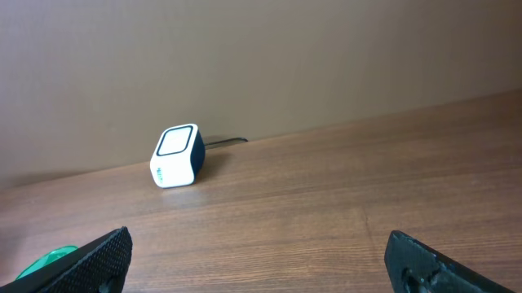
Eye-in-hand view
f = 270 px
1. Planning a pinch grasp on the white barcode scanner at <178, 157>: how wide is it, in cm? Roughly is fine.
Close to 11 cm.
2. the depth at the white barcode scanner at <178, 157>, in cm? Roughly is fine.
About 51 cm.
